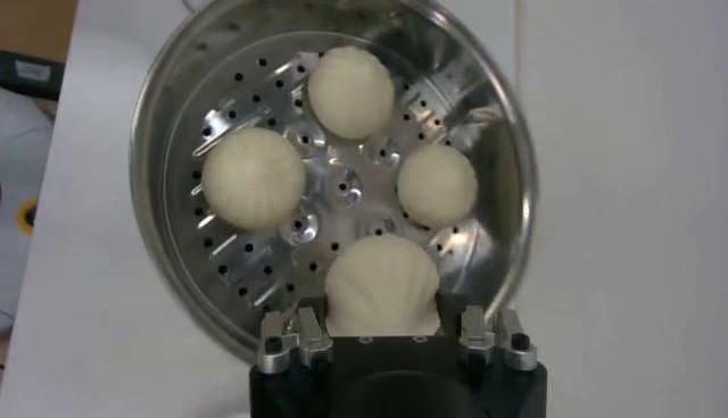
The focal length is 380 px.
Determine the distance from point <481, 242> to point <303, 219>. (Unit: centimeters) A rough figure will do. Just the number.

16

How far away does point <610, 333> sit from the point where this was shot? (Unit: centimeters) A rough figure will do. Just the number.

55

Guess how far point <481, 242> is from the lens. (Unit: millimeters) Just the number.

335

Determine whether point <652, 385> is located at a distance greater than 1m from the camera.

no

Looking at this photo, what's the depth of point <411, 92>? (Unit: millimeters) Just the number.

350

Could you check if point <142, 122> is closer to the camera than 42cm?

yes

